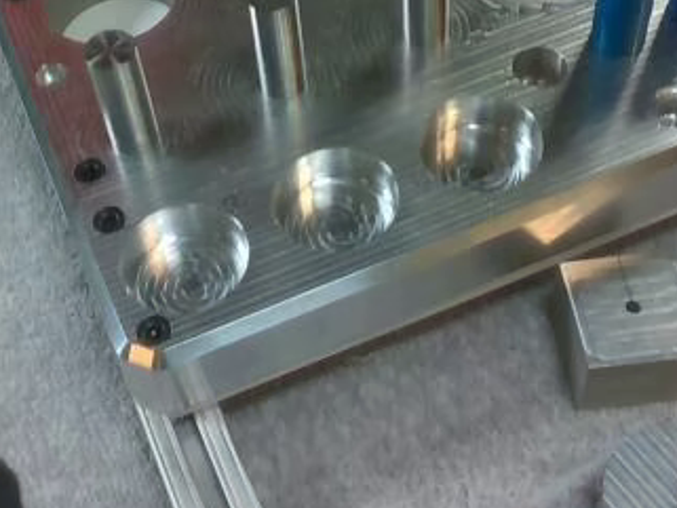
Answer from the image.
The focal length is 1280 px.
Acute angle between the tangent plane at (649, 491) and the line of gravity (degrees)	88
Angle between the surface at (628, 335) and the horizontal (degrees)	1
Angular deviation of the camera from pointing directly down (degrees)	34
